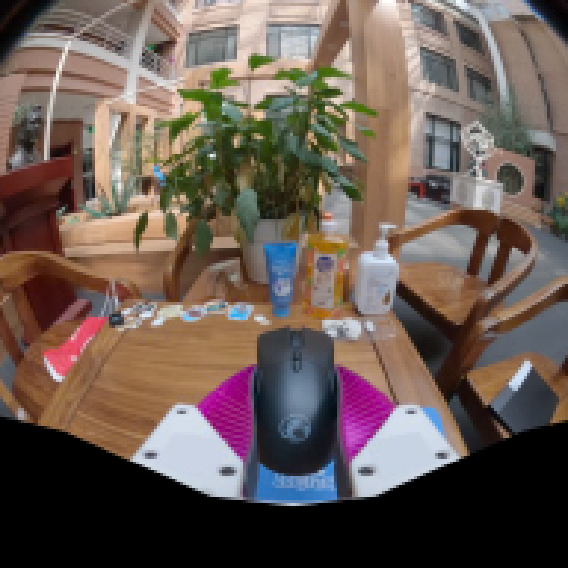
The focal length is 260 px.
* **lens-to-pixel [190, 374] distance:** 15.6 inches
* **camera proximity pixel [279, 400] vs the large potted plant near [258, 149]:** pixel [279, 400]
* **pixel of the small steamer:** not visible
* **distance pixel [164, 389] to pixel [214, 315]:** 8.7 inches
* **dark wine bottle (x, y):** no dark wine bottle in this image
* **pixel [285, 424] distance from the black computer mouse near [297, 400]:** 0.5 inches
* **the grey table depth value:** not in frame
